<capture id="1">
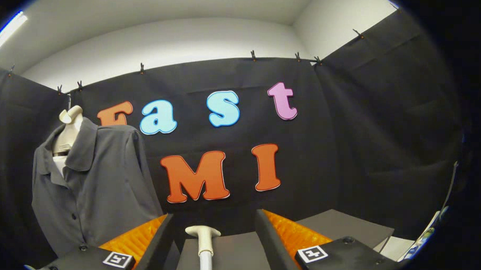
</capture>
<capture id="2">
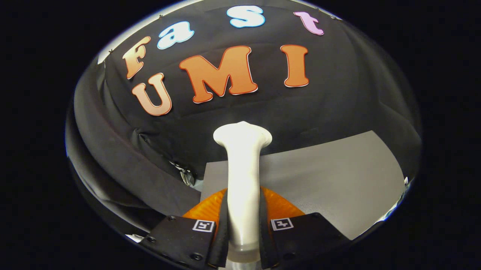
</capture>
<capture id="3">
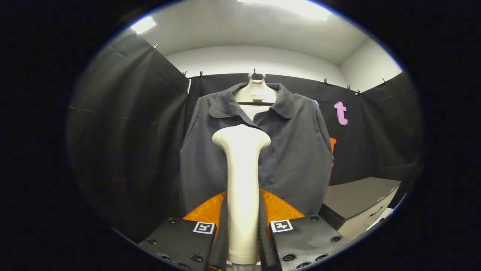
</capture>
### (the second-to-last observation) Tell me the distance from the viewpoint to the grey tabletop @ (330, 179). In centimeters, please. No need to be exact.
20

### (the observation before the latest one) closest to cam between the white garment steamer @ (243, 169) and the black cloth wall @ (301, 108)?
white garment steamer

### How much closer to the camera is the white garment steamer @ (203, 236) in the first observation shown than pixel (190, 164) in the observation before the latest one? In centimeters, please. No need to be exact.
74

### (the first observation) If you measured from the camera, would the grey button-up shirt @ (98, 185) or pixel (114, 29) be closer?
grey button-up shirt @ (98, 185)

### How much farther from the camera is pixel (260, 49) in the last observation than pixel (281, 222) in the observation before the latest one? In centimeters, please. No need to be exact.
153

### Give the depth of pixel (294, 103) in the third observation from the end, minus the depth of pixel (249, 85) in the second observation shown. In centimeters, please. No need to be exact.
56

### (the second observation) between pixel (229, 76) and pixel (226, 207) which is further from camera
pixel (229, 76)

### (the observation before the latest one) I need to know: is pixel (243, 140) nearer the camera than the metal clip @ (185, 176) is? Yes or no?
Yes.

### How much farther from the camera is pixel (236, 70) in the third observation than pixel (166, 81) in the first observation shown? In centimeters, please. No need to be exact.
41

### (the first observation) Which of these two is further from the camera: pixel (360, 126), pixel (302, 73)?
pixel (302, 73)

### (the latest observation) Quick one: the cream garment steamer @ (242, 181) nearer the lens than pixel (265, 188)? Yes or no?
Yes.

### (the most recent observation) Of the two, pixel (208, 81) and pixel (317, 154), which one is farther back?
pixel (208, 81)

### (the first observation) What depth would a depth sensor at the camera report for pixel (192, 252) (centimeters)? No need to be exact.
36

